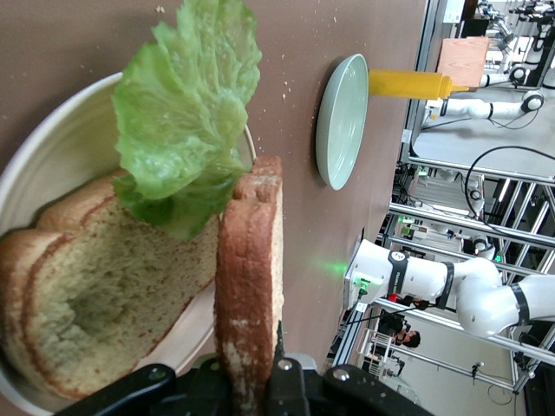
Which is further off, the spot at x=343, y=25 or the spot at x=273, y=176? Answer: spot at x=343, y=25
